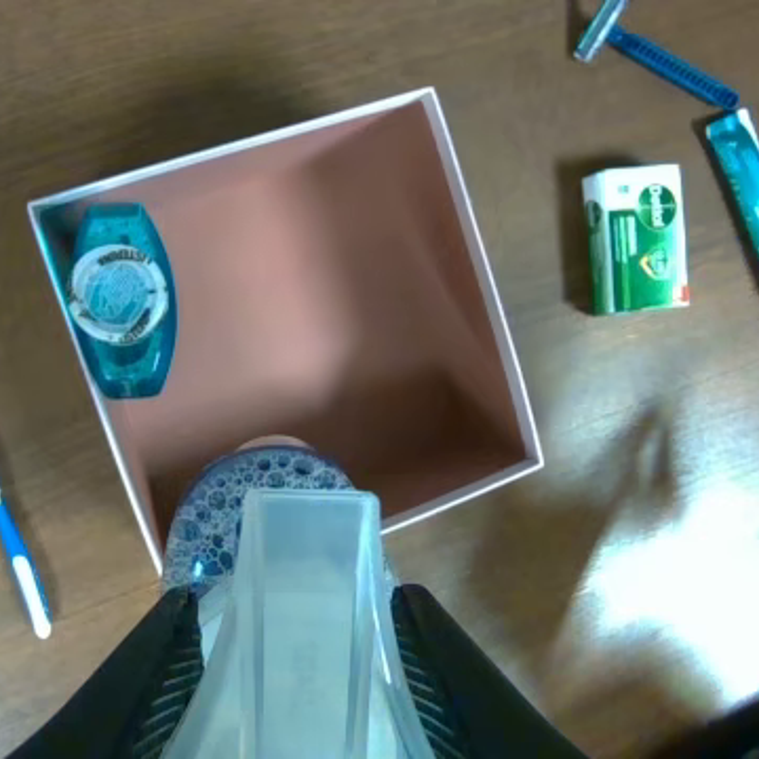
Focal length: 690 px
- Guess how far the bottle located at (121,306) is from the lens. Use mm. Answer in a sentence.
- The bottle located at (121,306) appears at a camera distance of 215 mm.
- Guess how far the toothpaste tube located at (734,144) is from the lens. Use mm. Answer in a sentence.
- The toothpaste tube located at (734,144) appears at a camera distance of 440 mm.
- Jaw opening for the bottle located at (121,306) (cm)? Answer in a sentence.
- Measured across, the bottle located at (121,306) comes to 3.2 cm.
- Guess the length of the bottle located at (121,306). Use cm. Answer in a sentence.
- Along its longest axis, the bottle located at (121,306) measures 7.4 cm.
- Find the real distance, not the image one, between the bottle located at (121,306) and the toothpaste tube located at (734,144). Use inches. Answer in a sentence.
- From the bottle located at (121,306) to the toothpaste tube located at (734,144) it is 16.8 in.
